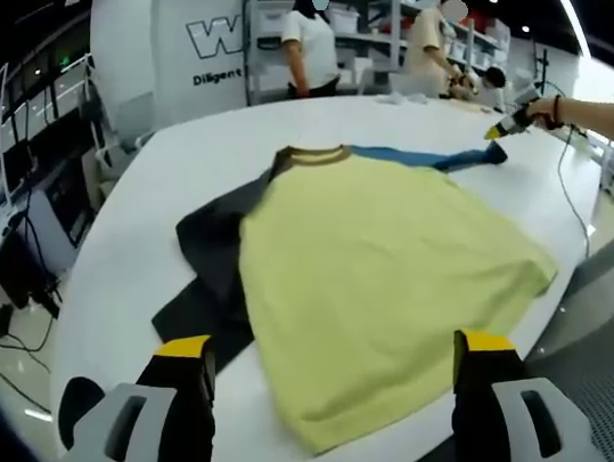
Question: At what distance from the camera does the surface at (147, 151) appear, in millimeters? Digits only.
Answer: 637

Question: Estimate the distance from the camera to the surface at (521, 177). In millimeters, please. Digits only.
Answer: 381

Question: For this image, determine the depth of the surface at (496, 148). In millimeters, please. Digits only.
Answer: 420

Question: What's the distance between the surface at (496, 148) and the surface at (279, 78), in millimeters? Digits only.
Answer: 2034

